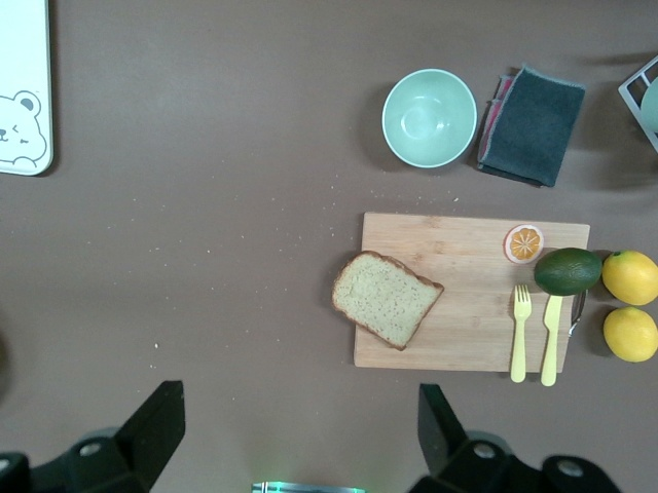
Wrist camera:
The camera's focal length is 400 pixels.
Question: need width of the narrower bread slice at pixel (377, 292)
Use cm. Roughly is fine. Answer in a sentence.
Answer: For the narrower bread slice at pixel (377, 292), the width is 14 cm.

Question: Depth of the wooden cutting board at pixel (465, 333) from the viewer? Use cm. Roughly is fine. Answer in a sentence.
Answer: Measured from the camera, the wooden cutting board at pixel (465, 333) is 60 cm away.

